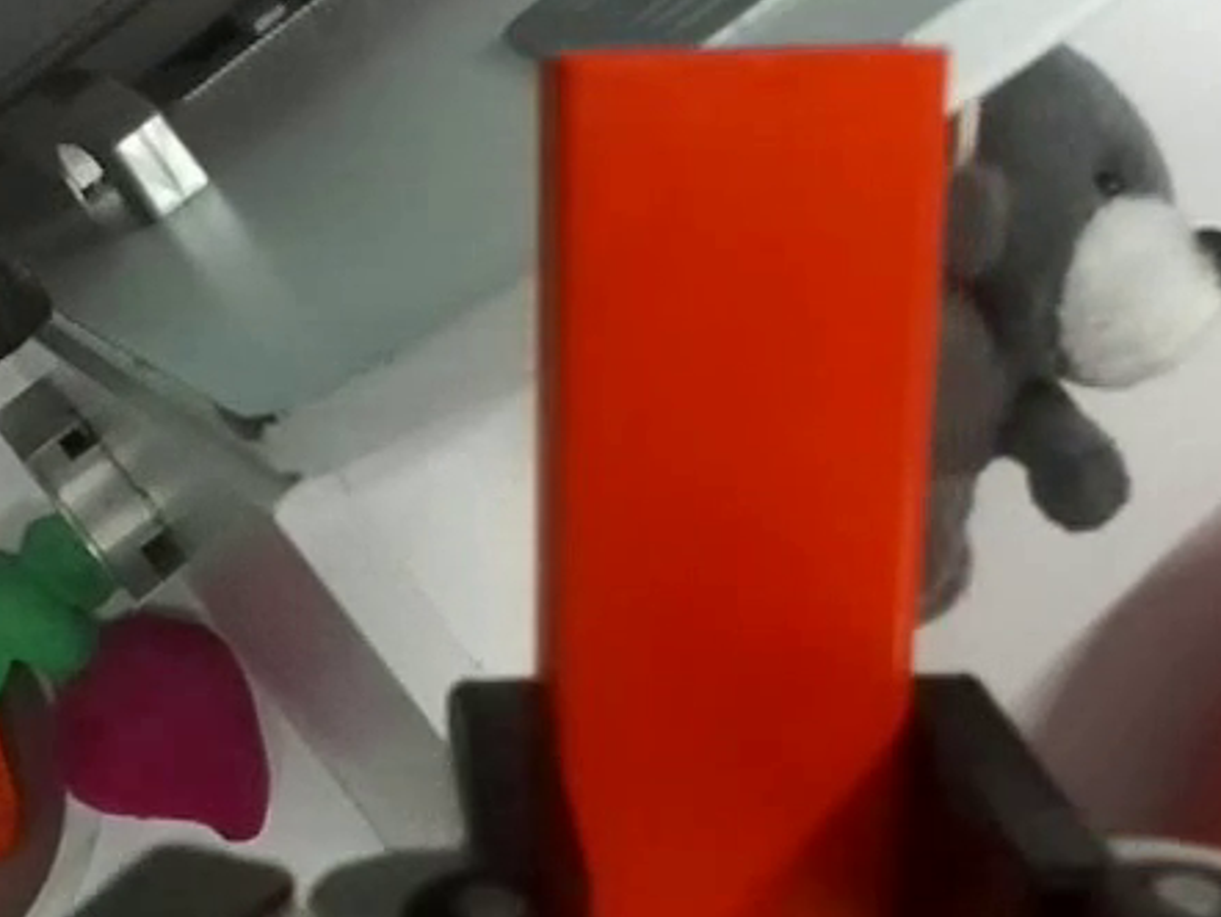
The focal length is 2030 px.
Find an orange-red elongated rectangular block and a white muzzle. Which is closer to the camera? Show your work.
Orange-red elongated rectangular block: at (744, 360), depth ~ 15.2 cm
White muzzle: at (1142, 296), depth ~ 20.4 cm
Depths: 15.2 < 20.4
Answer: orange-red elongated rectangular block
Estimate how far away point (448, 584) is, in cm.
23.8
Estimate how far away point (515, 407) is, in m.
0.235
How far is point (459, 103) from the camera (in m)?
0.302
